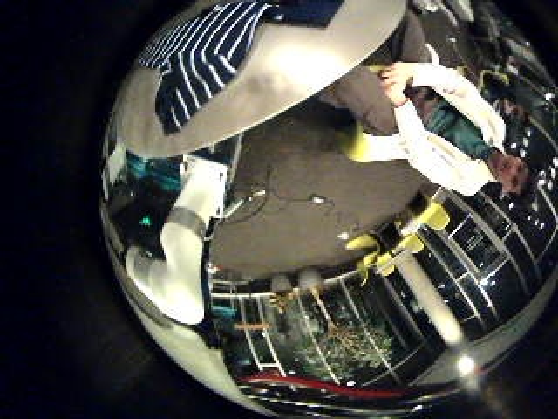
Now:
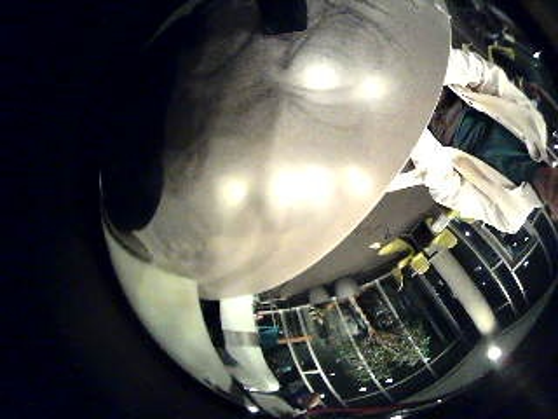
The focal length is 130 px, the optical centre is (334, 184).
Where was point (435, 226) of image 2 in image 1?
[403, 230]
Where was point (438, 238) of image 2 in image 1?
[406, 240]
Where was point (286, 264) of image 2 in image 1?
[289, 89]
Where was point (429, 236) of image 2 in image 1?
[397, 238]
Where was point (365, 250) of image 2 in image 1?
[332, 240]
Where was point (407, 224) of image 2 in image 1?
[376, 222]
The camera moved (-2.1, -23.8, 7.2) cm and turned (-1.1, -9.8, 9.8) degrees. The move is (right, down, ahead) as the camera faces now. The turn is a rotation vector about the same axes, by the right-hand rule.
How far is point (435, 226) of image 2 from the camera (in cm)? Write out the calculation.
In image 1: (403, 230)
Lens distortion: too large to triangulate
Depth ~ 262.5 cm
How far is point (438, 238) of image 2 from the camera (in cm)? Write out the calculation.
In image 1: (406, 240)
Lens distortion: too large to triangulate
Depth ~ 217.2 cm
